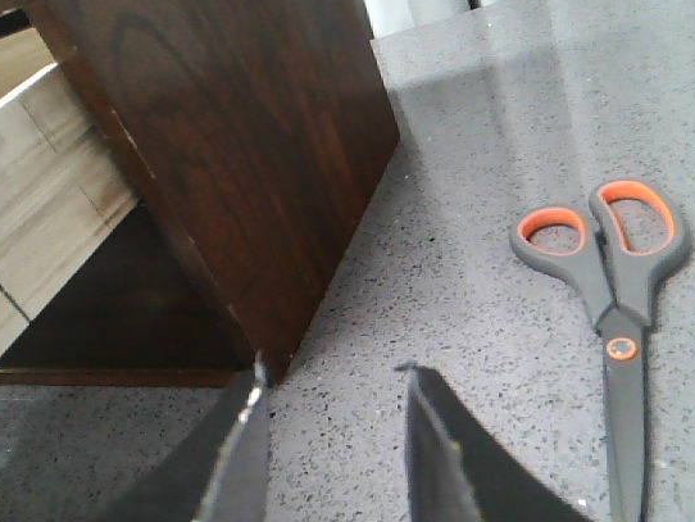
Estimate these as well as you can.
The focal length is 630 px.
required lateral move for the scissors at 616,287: right
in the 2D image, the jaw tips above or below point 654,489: above
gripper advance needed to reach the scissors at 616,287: 6 inches
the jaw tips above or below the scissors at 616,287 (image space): below
